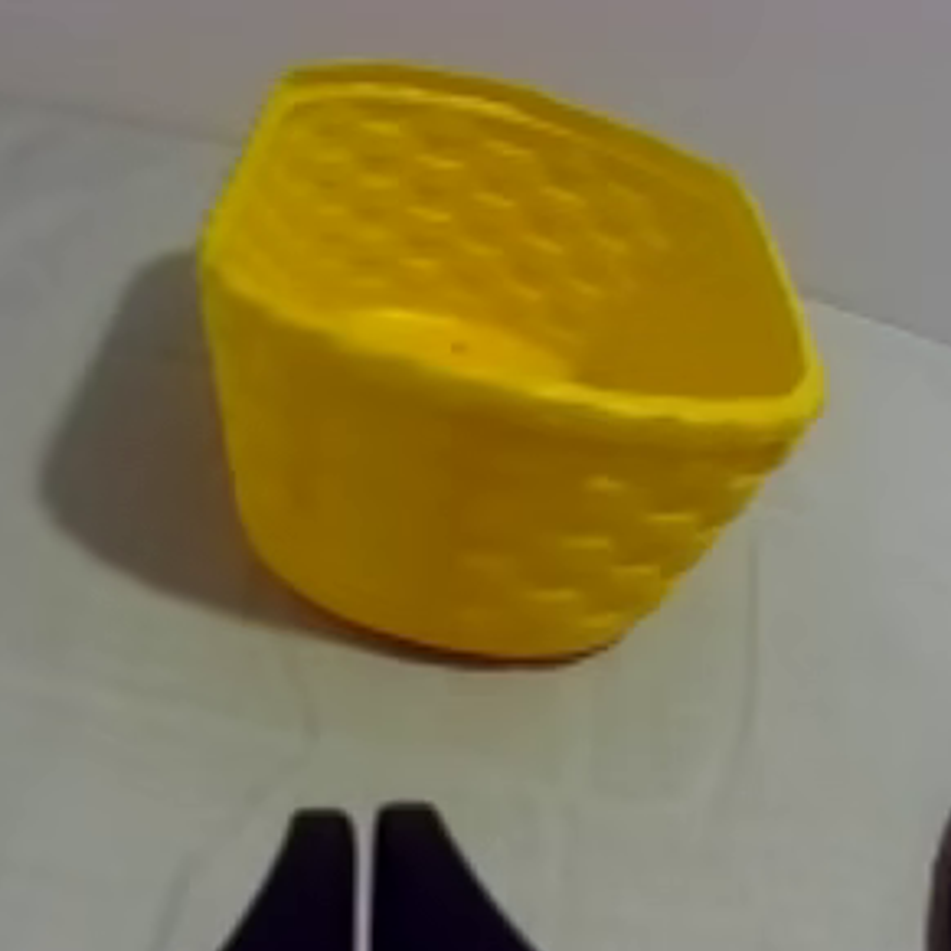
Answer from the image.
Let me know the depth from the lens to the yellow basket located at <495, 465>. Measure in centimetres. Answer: About 31.9 centimetres from the camera.
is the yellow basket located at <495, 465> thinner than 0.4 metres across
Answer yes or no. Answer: yes
